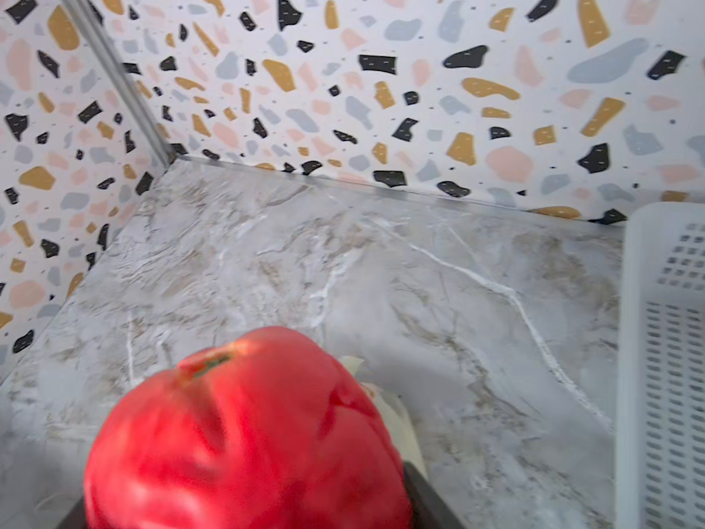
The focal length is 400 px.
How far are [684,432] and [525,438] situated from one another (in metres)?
0.132

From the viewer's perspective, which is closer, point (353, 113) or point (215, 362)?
point (215, 362)

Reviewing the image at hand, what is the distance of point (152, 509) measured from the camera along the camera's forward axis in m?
0.056

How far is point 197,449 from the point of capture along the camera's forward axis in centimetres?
5.9

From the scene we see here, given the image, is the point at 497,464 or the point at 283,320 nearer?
the point at 497,464

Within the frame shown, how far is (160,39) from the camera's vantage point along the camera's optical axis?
2.039ft

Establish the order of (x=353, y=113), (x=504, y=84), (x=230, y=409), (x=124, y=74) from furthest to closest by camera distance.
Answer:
(x=124, y=74)
(x=353, y=113)
(x=504, y=84)
(x=230, y=409)

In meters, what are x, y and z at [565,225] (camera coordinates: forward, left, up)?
(0.625, -0.279, 0.051)

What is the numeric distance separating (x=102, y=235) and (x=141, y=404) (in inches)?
33.97

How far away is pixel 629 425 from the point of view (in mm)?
372

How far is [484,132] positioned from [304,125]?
275 mm

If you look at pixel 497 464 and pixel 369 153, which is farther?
pixel 369 153

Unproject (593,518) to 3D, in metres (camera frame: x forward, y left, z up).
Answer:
(0.432, -0.213, -0.219)

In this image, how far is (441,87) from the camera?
21.78 inches

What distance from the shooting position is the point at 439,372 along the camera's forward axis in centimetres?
51.8

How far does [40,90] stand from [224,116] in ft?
1.070

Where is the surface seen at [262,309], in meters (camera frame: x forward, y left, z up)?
(0.592, 0.140, -0.064)

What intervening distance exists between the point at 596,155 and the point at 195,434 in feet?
1.996

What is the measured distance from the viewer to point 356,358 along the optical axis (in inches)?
21.09

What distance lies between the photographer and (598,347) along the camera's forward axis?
0.519 m

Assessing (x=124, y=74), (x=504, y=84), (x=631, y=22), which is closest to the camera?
(x=631, y=22)

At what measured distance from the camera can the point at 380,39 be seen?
0.524 meters

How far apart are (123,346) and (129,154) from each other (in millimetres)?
421
